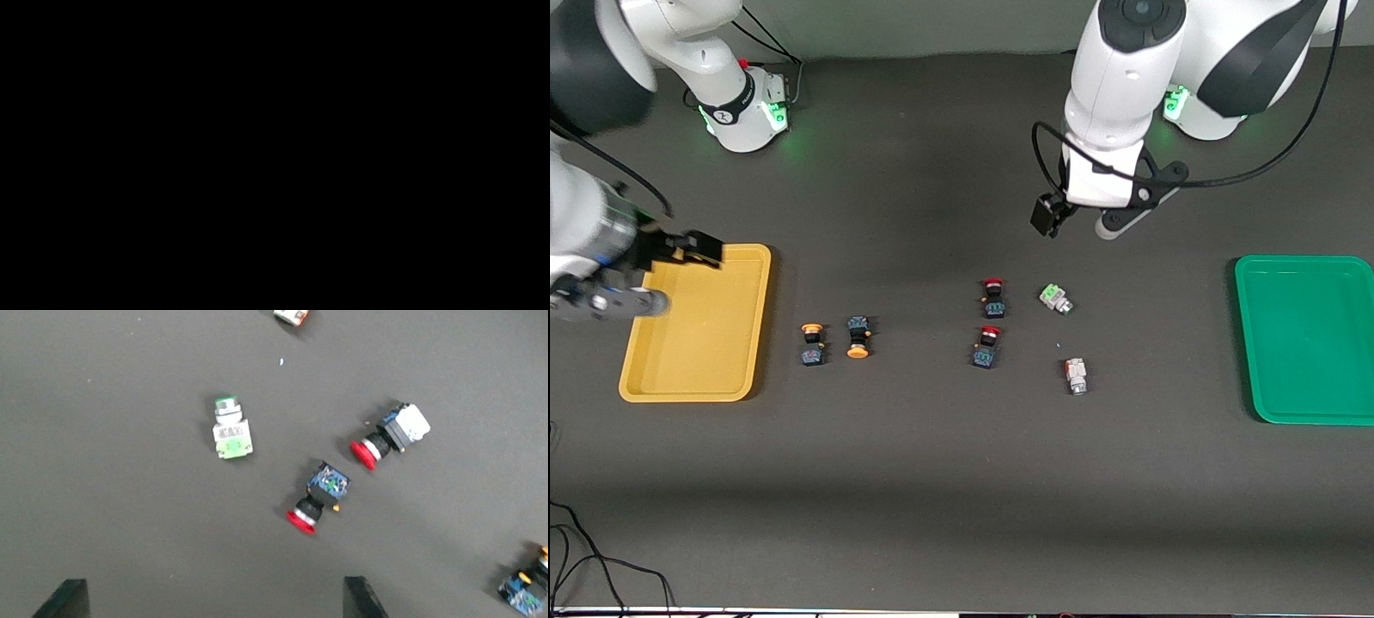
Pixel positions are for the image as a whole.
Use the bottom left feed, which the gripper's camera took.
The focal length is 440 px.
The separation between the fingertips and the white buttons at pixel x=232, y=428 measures 12.0 inches.
